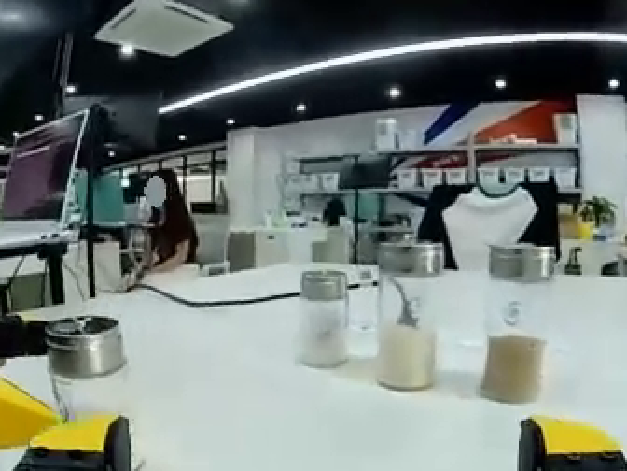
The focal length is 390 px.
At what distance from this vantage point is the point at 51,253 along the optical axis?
73.6cm

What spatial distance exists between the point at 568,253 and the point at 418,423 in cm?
257.8

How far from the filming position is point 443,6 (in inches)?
124.20

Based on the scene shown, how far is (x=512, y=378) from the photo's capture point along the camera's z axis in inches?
10.30

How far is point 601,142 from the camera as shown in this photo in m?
3.822

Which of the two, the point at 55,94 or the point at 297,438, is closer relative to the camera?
the point at 297,438

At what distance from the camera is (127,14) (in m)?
2.528

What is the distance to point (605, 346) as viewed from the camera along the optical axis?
0.346 meters

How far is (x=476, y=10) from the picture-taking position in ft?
10.309

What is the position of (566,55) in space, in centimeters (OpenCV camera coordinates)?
(305.7, -223.4, 371.8)

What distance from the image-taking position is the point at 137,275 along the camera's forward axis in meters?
2.179

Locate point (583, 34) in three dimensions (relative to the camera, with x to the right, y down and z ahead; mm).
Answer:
(2415, -1847, 2605)

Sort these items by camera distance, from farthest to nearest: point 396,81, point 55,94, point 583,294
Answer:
point 396,81 → point 55,94 → point 583,294

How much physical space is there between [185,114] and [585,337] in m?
5.952

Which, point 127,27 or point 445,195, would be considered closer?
point 445,195

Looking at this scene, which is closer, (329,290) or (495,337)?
(495,337)

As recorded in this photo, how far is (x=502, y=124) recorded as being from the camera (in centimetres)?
473.4

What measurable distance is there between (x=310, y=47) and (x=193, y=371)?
4397 millimetres

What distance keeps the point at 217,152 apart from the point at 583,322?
5.682m

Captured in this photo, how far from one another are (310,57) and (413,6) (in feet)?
5.015

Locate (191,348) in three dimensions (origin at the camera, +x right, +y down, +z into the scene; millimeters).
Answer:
(-138, 126, 416)

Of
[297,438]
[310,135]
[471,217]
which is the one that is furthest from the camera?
[310,135]

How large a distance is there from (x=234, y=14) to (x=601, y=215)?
143.10 inches
